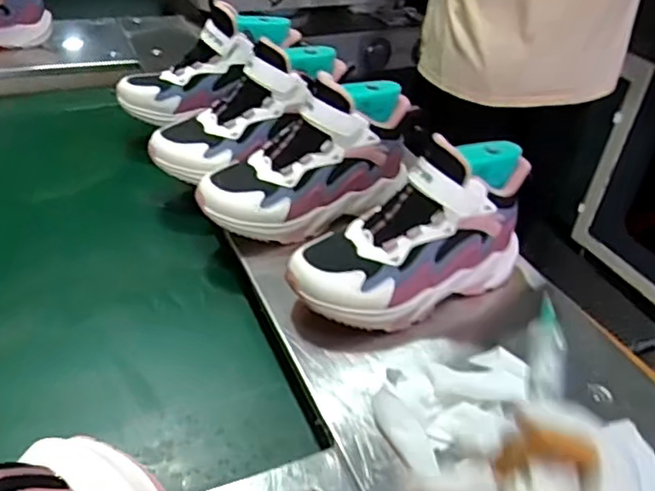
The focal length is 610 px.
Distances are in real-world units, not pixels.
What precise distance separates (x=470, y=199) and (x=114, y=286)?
0.37 meters

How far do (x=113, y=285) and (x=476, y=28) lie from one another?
705mm

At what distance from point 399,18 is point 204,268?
1.08 metres

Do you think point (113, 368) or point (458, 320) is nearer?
point (113, 368)

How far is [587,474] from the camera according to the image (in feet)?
0.81

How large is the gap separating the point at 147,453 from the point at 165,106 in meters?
0.48

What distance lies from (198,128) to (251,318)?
0.25 m

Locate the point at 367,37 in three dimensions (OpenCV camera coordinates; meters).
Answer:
(0.100, -0.523, 1.527)

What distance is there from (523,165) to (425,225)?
0.379 ft

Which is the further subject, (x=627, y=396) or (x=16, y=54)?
(x=16, y=54)

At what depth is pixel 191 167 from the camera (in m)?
0.69

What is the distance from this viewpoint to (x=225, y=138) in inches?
27.68

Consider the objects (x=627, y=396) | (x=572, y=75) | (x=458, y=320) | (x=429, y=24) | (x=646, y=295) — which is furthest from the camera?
(x=646, y=295)

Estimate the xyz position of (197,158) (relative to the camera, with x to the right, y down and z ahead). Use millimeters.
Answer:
(-148, -100, 694)

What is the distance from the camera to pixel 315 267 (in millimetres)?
540

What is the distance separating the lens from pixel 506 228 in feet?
1.93

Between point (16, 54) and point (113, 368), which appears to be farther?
point (16, 54)

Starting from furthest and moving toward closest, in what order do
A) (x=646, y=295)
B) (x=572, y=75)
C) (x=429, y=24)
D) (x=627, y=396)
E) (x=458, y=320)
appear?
(x=646, y=295)
(x=429, y=24)
(x=572, y=75)
(x=458, y=320)
(x=627, y=396)

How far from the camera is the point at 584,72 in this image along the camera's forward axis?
3.289 feet

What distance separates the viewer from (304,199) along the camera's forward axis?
64.4 centimetres

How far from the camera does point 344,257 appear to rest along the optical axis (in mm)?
547

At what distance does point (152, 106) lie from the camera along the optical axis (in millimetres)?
808

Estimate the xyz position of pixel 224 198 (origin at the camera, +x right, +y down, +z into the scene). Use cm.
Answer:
(-10.5, -4.9, 62.3)
